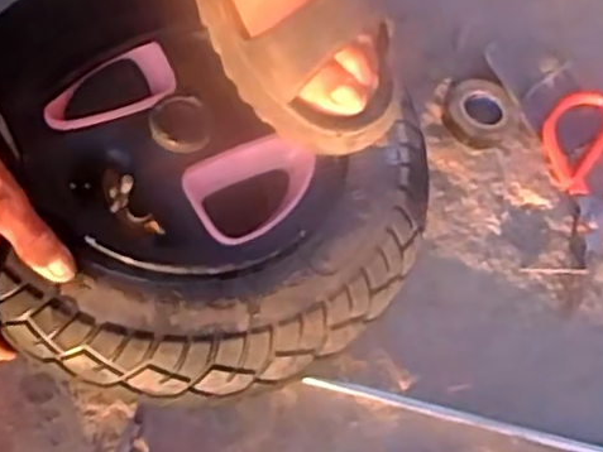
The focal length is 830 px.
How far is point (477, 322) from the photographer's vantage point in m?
0.655

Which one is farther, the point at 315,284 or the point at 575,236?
the point at 575,236

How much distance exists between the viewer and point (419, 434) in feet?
1.976

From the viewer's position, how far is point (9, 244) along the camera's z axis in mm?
476

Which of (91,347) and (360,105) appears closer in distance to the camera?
(91,347)

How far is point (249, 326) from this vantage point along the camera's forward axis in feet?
1.662

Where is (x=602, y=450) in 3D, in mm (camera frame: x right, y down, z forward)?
(194, 150, 622)

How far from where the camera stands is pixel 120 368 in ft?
1.590

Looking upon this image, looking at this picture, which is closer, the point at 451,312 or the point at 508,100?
the point at 451,312

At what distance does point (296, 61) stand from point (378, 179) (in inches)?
3.88

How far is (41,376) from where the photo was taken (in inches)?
21.55

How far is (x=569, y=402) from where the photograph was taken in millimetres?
632

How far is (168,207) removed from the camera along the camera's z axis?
1.938ft

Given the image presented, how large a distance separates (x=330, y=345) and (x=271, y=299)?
48mm

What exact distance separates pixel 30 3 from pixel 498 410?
438 millimetres

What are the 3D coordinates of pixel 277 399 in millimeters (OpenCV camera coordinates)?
(-19, 119, 581)

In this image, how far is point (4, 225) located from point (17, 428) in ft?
0.519

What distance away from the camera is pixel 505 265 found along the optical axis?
2.234 ft

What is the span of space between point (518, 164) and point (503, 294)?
12.0cm

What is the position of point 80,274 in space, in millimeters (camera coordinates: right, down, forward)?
(-135, 30, 492)

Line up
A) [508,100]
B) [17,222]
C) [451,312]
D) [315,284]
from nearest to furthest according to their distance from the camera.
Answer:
[17,222], [315,284], [451,312], [508,100]

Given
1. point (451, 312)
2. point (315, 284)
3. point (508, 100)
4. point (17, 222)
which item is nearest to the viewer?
point (17, 222)

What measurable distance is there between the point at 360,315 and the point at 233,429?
0.383 feet
